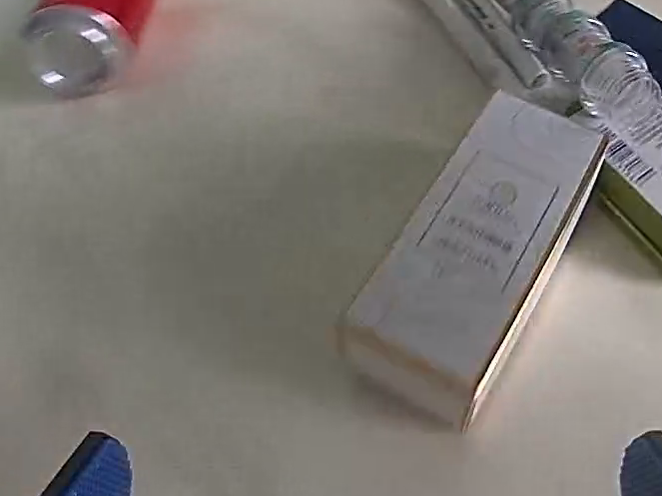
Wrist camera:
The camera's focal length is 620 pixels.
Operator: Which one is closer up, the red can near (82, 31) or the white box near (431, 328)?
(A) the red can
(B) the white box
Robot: B
